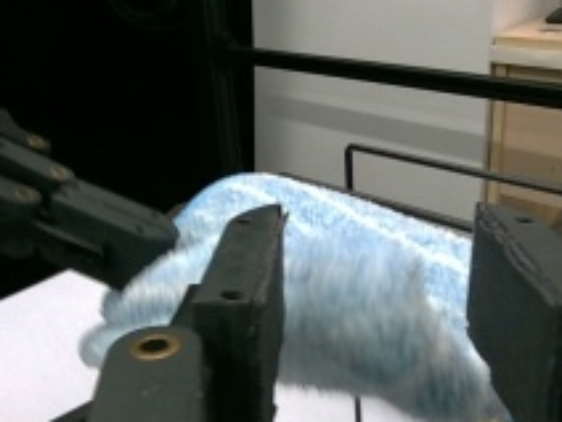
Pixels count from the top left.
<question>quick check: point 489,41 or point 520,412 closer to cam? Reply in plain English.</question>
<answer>In the comparison between point 489,41 and point 520,412, the closer to the camera is point 520,412.</answer>
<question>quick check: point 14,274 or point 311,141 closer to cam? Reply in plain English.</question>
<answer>In the comparison between point 14,274 and point 311,141, the closer to the camera is point 14,274.</answer>
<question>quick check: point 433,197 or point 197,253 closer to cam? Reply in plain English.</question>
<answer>In the comparison between point 433,197 and point 197,253, the closer to the camera is point 197,253.</answer>
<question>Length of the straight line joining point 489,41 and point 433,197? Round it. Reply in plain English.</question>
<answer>The actual distance between point 489,41 and point 433,197 is close to 0.5 m.</answer>
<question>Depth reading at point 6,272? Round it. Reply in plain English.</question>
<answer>From the viewpoint of this photo, point 6,272 is 1.7 m away.</answer>
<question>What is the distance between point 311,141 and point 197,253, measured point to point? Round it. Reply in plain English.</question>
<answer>The Euclidean distance from point 311,141 to point 197,253 measures 1.8 m.</answer>
